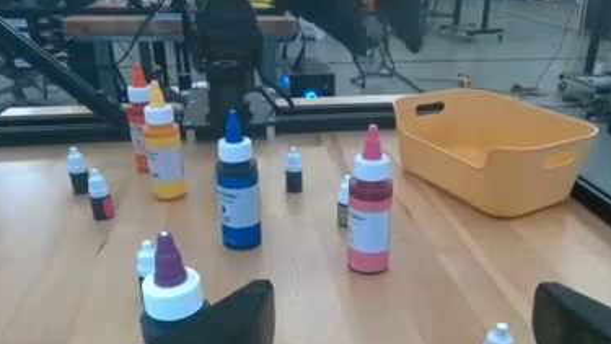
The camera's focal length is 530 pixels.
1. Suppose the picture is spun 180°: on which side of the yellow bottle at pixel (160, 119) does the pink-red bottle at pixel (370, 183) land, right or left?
left
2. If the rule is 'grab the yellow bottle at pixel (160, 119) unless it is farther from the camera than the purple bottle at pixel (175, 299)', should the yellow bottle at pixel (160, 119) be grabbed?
no
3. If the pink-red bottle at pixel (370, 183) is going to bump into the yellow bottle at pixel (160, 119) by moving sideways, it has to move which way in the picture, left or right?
left
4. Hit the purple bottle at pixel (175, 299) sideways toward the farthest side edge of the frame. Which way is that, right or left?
right
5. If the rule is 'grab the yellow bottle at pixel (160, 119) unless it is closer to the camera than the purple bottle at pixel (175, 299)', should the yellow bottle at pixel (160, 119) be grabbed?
yes
